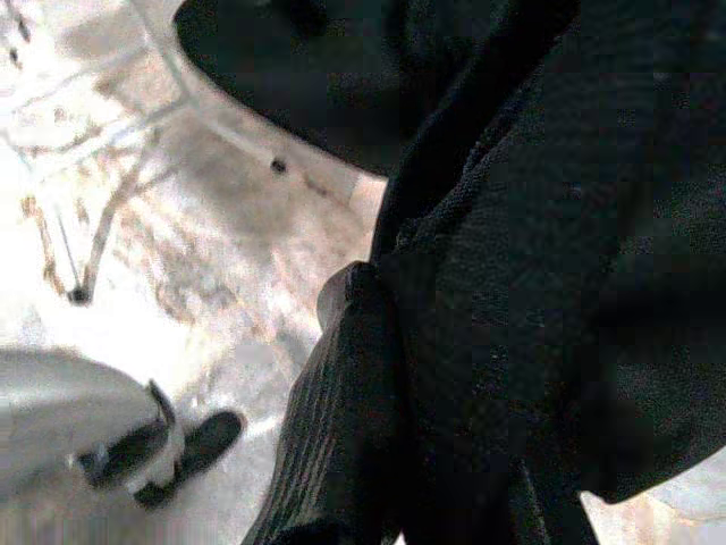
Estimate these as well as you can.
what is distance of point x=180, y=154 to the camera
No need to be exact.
Roughly 102 centimeters
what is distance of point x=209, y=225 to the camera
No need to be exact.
Roughly 94 centimeters
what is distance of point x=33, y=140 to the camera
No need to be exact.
Roughly 104 centimeters
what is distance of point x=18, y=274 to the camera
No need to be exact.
Roughly 90 centimeters
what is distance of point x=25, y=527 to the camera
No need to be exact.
Roughly 73 centimeters
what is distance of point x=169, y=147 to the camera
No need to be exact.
Roughly 103 centimeters
